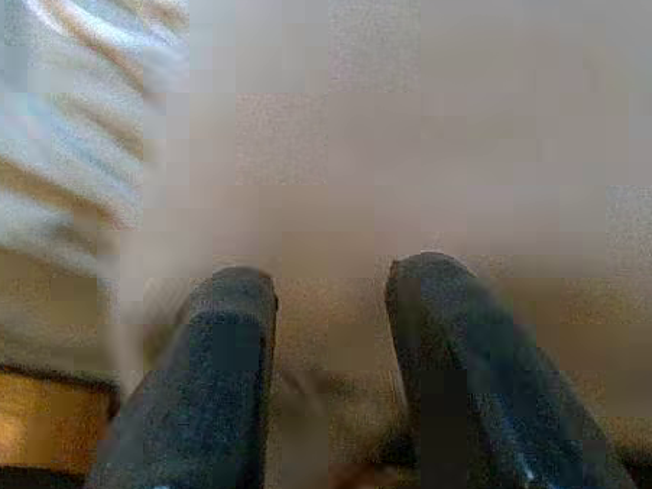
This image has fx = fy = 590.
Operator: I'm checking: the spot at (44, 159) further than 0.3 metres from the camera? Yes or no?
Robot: No
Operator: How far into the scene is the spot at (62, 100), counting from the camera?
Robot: 0.224 metres
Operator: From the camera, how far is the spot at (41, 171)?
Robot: 0.221 metres
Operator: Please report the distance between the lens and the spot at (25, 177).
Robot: 0.224 metres
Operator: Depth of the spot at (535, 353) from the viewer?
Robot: 0.068 metres
